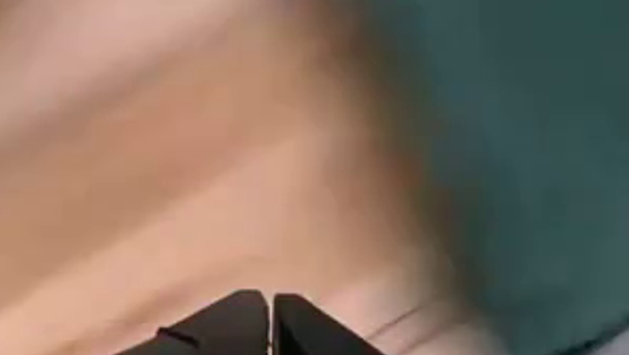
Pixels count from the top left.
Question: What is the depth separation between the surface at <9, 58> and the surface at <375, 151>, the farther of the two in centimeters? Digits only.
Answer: 4.5

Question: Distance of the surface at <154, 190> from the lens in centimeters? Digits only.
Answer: 14.6

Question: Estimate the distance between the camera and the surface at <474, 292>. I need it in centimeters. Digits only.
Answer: 19.9

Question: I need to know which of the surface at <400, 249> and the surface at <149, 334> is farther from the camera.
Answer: surface at <400, 249>

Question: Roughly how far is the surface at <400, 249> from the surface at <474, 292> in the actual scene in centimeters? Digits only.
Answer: 3.0

